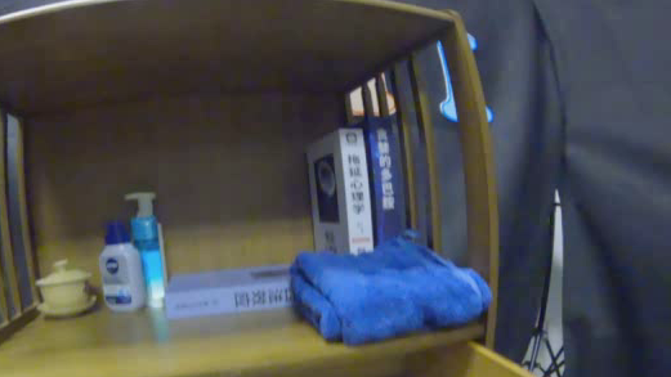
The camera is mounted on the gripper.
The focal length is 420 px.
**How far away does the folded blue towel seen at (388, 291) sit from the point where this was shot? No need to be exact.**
approx. 35 cm

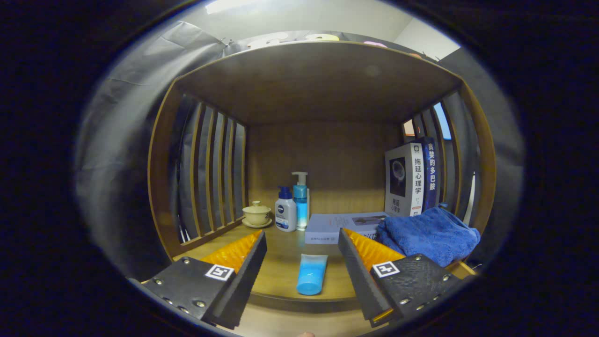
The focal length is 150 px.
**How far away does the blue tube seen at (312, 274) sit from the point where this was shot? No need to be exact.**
approx. 15 cm

